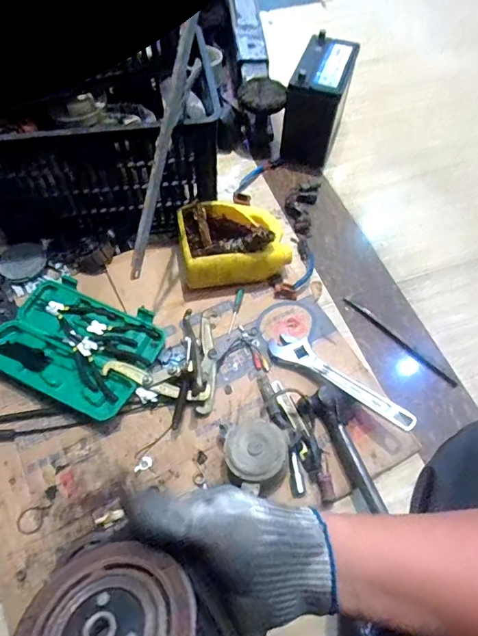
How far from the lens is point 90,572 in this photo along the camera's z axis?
26.8 cm

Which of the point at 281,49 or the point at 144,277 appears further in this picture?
the point at 281,49

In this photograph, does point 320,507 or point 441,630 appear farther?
point 320,507

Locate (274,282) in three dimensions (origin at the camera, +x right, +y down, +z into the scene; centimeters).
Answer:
(7.5, -7.5, 90.2)

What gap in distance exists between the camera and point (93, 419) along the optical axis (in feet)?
2.41

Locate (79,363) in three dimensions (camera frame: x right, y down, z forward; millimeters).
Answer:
(-289, 83, 780)

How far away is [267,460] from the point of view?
66.9cm

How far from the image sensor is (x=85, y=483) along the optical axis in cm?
71.1

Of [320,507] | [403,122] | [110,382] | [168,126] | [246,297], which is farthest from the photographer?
[403,122]

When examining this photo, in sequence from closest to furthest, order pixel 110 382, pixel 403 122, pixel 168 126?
1. pixel 168 126
2. pixel 110 382
3. pixel 403 122

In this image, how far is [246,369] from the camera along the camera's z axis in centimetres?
82.3

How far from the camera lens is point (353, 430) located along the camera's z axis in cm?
76.6

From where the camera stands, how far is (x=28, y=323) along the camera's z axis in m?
0.84

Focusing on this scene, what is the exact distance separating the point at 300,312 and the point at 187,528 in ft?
2.15

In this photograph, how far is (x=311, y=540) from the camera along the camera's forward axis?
272 mm

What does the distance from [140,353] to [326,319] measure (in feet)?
1.25

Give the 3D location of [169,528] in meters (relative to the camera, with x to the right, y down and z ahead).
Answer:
(-0.042, 0.128, 0.261)

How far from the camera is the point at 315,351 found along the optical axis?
83.7cm

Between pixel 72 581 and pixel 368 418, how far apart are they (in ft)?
2.02

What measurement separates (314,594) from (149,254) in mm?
777

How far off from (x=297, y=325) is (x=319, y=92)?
53.1 cm

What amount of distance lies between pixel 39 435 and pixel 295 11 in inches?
60.57

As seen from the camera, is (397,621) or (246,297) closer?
(397,621)
